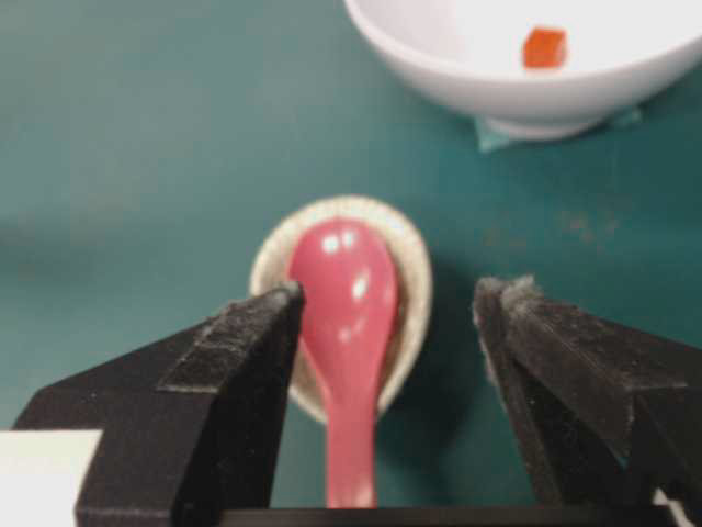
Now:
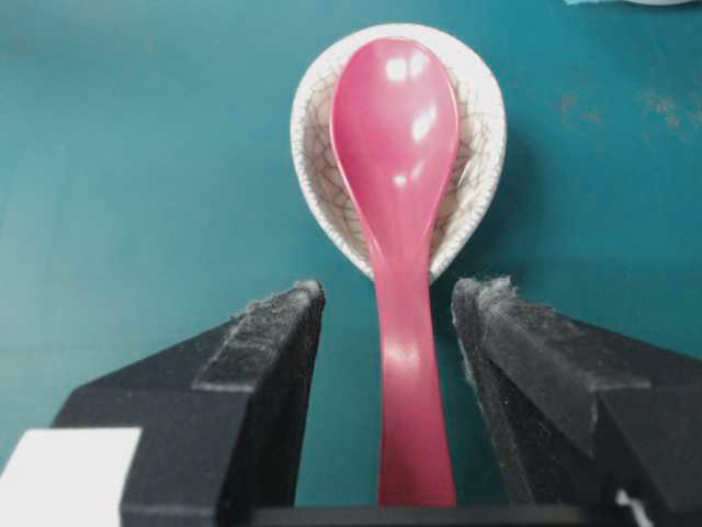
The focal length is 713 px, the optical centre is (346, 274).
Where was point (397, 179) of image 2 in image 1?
[342, 334]
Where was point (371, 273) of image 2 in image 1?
[323, 418]
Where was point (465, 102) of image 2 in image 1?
[395, 257]
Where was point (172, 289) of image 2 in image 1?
hidden
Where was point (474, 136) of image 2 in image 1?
[406, 284]
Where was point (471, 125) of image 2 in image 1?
[402, 275]
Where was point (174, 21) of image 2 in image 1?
[159, 226]
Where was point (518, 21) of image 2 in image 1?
[443, 174]
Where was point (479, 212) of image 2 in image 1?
[414, 350]
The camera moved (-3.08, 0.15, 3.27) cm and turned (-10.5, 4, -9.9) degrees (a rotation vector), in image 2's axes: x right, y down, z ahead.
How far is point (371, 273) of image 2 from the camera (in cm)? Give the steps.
Same point in image 1: (323, 418)
Lens distortion: small
With the camera's turn undone = (323, 418) rotated by (10.5, -4, 9.9) degrees = (261, 276)
Parallax in x = 261 − 371 = -110 px
Pixels from centre = 261 − 346 = -85 px
Depth = (focal length × move right − pixels from centre × move ahead) / parallax = (713 × (-3.08) − (-85) × 3.27) / (-110) = (-2196.04 − (-277.95)) / (-110) = -1918.09 / (-110) = 17.4 cm
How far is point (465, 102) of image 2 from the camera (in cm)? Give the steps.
Same point in image 1: (395, 257)
Lens distortion: small
With the camera's turn undone = (395, 257) rotated by (10.5, -4, 9.9) degrees = (359, 130)
Parallax in x = 359 − 465 = -106 px
Pixels from centre = 359 − 346 = 13 px
Depth = (focal length × move right − pixels from centre × move ahead) / parallax = (713 × (-3.08) − 13 × 3.27) / (-106) = (-2196.04 − 42.51) / (-106) = -2238.55 / (-106) = 21.1 cm
